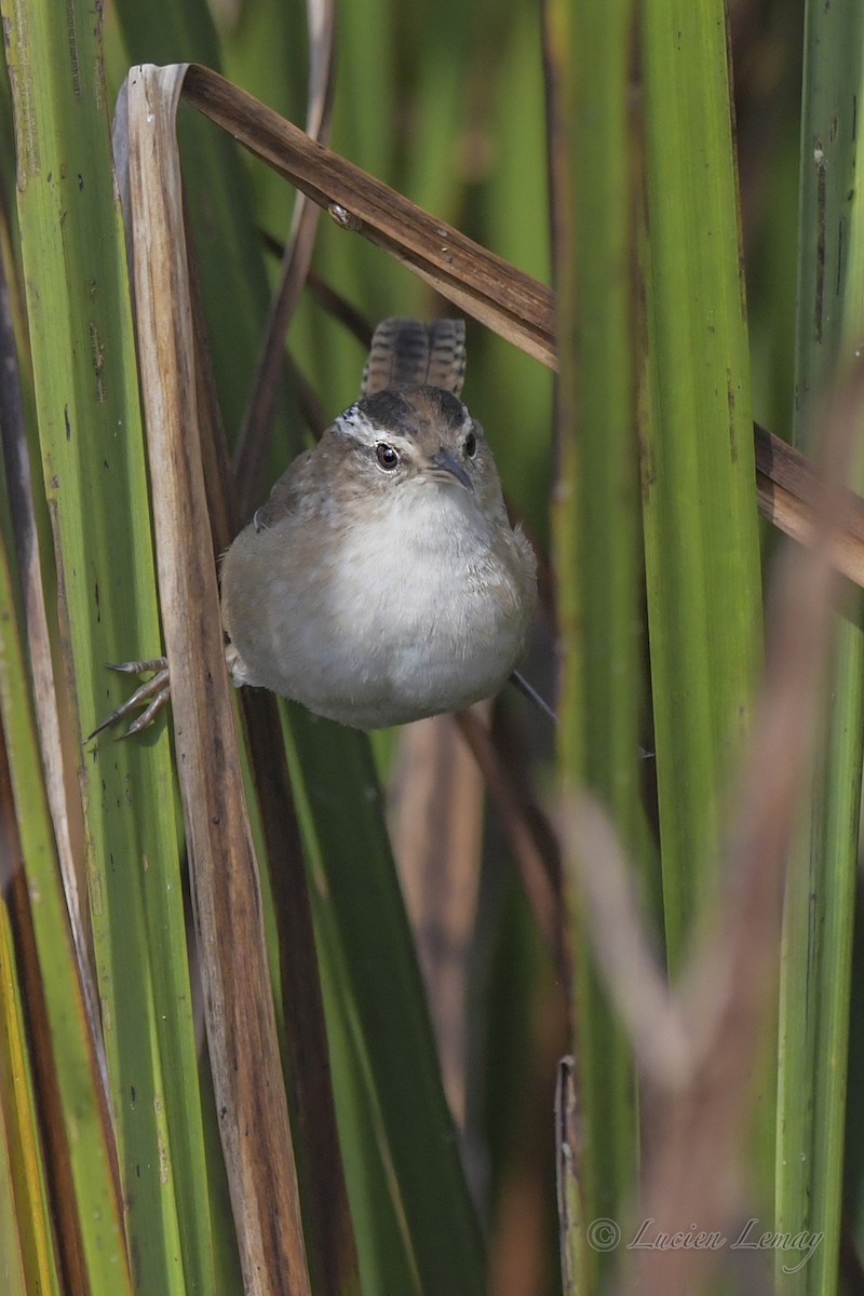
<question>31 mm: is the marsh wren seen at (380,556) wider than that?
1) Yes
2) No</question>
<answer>1</answer>
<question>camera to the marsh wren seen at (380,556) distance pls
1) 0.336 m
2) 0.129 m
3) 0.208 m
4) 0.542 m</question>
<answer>1</answer>
